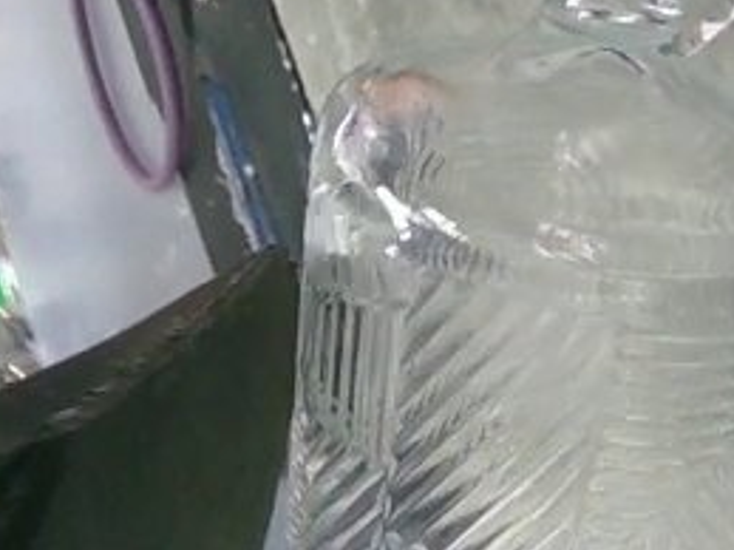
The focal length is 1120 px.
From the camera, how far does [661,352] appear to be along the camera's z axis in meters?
0.115

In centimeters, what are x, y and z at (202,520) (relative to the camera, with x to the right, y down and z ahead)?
(-1.6, 2.4, 12.1)

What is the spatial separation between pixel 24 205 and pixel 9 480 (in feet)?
2.284

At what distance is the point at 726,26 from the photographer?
0.198 meters

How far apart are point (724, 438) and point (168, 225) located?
40.7 cm

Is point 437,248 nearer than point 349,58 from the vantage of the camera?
Yes

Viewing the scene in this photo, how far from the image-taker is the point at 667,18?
0.402 feet

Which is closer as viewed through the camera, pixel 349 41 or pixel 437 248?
pixel 437 248

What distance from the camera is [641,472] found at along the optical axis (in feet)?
0.401

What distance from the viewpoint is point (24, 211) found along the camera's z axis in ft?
2.489

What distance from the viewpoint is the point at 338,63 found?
34.5 cm

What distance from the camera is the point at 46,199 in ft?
2.303

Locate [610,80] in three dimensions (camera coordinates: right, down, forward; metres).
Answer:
(0.027, -0.022, 0.121)

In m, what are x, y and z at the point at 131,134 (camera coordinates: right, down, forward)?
(-0.103, -0.064, 0.527)

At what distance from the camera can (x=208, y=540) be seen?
0.123m

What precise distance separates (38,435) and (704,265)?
64 millimetres

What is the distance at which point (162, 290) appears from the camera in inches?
21.24

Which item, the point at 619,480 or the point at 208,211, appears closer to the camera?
the point at 619,480

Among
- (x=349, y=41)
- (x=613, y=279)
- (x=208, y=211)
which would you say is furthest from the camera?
(x=208, y=211)

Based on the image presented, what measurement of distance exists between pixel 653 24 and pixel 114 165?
463mm

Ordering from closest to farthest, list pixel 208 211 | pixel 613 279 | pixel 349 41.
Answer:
pixel 613 279
pixel 349 41
pixel 208 211

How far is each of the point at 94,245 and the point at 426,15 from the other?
0.368 m
